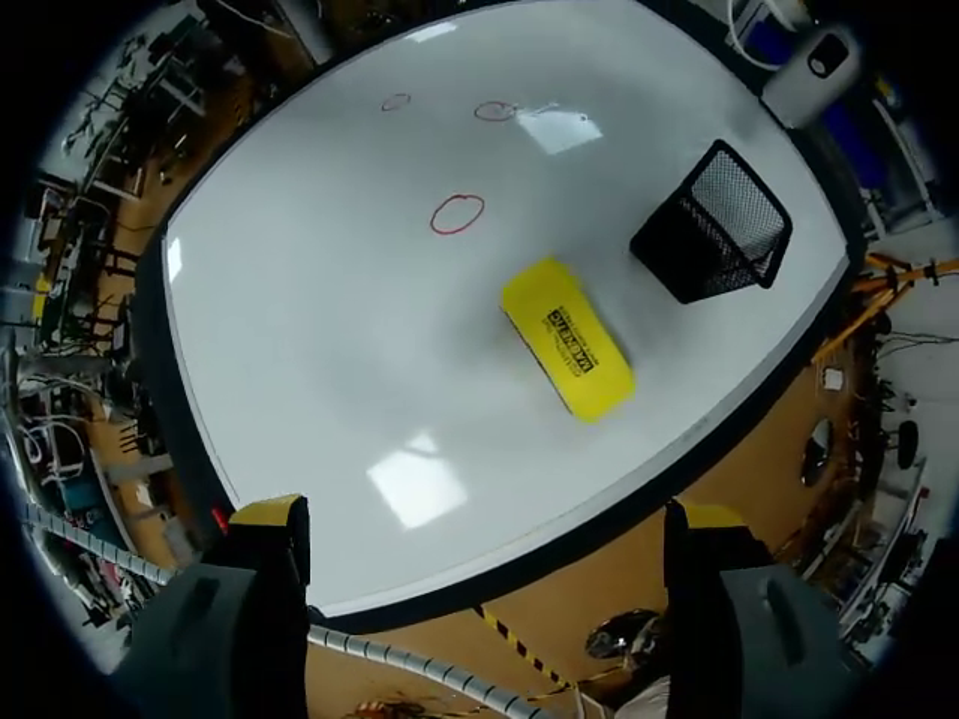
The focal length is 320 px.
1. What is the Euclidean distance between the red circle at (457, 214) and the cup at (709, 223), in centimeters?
Approximately 18.2 centimeters.
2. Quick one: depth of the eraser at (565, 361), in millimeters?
Approximately 202 millimeters.
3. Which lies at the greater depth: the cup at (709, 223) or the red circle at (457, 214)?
The red circle.
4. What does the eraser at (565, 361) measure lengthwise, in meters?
Approximately 0.111 meters.
